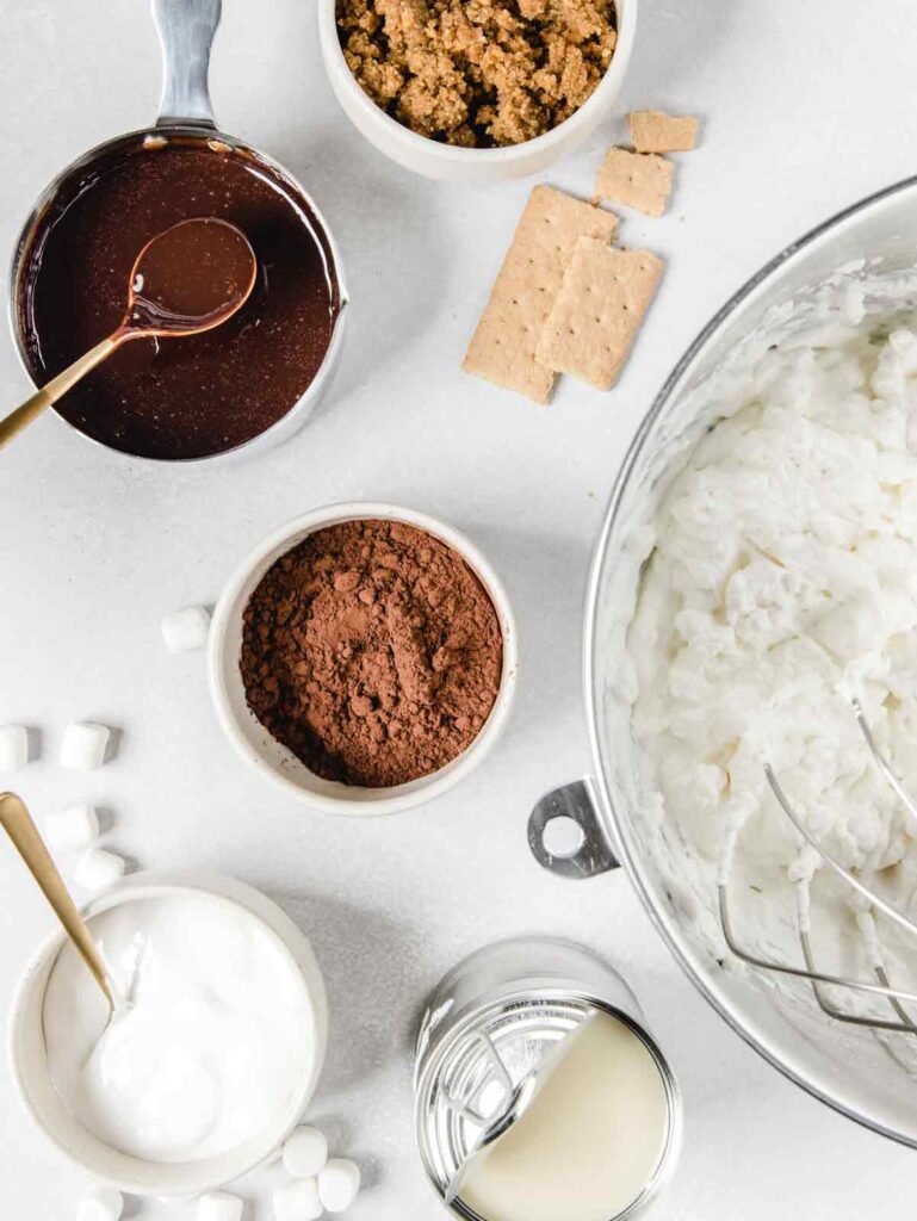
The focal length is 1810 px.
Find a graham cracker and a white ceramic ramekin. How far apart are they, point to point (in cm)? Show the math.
Graham cracker: pixel (532, 290), depth ≈ 55.3 cm
White ceramic ramekin: pixel (104, 1153), depth ≈ 54.2 cm
Difference across the image ≈ 29.1 cm
Depth difference = 55.3 - 54.2 = 1.1 cm
Straight-line distance = sqrt(difference across the image^2 + depth difference^2) = sqrt(29.1^2 + 1.1^2) = 29.1 cm
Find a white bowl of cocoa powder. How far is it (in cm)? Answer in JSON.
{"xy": [364, 657], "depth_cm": 52.4}
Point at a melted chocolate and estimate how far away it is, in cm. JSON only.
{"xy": [191, 366], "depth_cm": 53.6}
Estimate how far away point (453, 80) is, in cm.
52.2
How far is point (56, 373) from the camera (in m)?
0.540
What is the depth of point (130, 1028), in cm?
54.7
